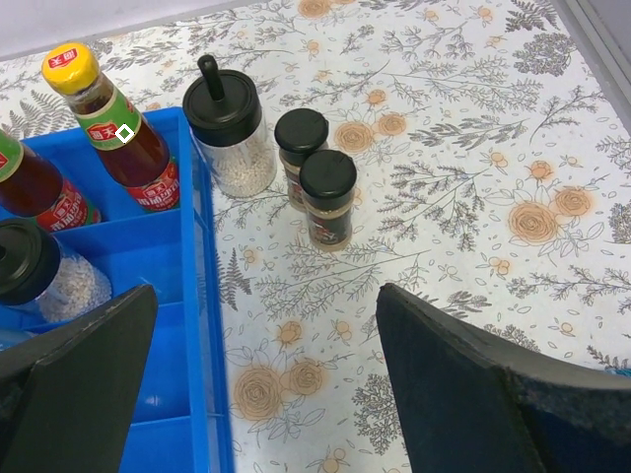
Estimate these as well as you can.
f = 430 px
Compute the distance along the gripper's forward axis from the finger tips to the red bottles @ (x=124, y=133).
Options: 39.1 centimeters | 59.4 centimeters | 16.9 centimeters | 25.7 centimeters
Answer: 16.9 centimeters
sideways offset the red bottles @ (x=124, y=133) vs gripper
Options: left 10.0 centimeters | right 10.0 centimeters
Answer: left 10.0 centimeters
